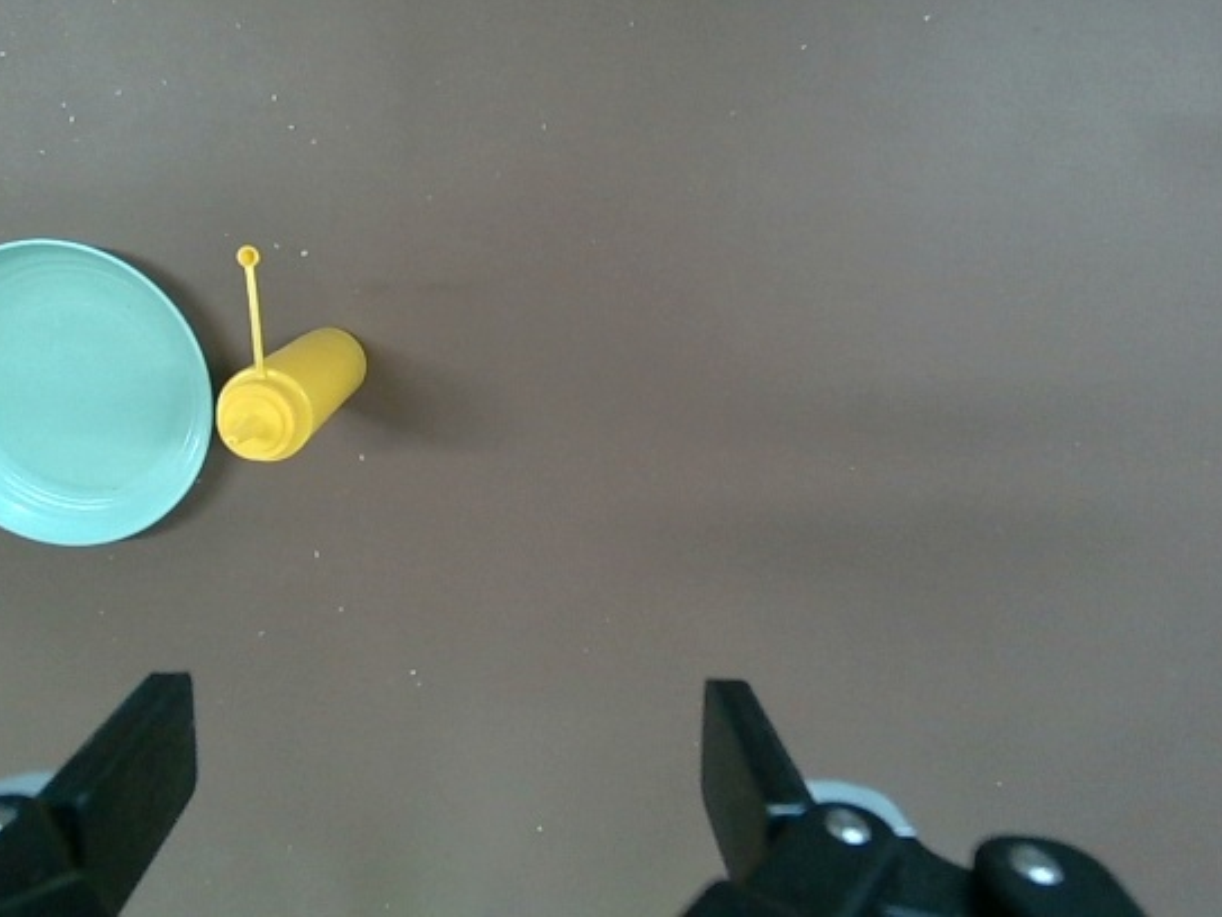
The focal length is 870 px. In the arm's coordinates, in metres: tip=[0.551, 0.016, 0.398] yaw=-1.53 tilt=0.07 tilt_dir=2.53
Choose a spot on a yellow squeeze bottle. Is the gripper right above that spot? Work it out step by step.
Yellow squeeze bottle: at (275, 401)
Going straight down, the gripper lands at: (517, 367)
Gap right in the image ≈ -0.111 m
Gap up in the image ≈ 0.008 m (measured parallel to the ground, though from here the point appears below the landing spot)
Image right, in the arm's axes = (cos(yaw), sin(yaw)) = (cos(-1.53), sin(-1.53)) = (0.041, -0.999)
Image up, in the arm's axes = (-sin(yaw), cos(yaw)) = (0.999, 0.041)
Move = gap right × image right + gap up × image up = -0.111 × (0.041, -0.999) + 0.008 × (0.999, 0.041) = (0.003, 0.111) m
Target = tip + move = (0.551, 0.016) + (0.003, 0.111) = (0.554, 0.127) m
Length of the move = √(0.003² + 0.111²) = 0.111 m
Lined up (within 0.02 m)? 0.111 ≥ 0.02, so no
